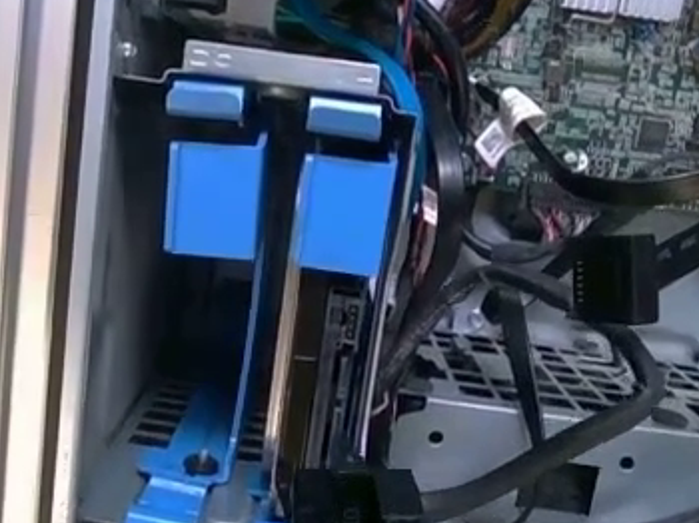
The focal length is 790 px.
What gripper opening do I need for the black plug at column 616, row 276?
1.3 cm
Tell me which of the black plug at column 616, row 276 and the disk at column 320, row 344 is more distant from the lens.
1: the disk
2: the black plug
1
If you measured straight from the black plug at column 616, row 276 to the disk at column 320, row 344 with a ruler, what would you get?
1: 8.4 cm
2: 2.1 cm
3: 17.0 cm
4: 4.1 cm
1
